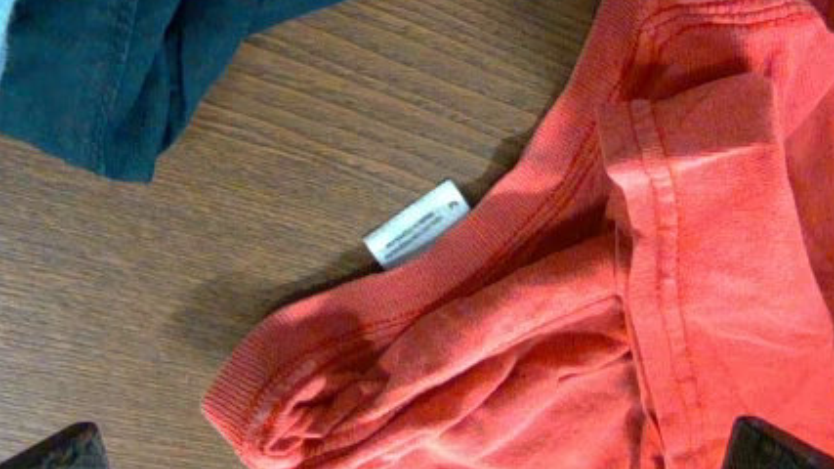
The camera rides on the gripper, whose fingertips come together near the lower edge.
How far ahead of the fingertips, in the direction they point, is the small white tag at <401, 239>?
Roughly 107 mm ahead of the tips.
